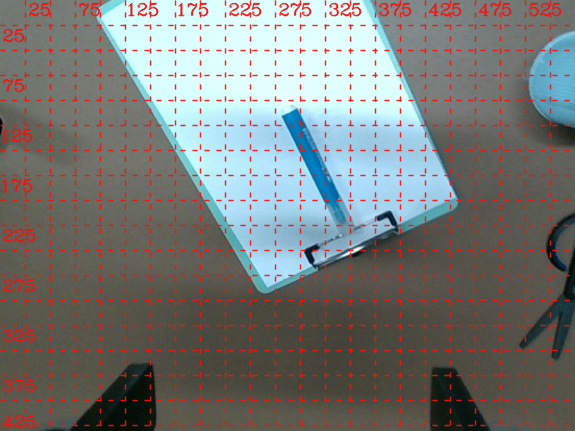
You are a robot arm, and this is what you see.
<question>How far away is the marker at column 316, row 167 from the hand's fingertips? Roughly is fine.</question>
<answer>29 centimetres.</answer>
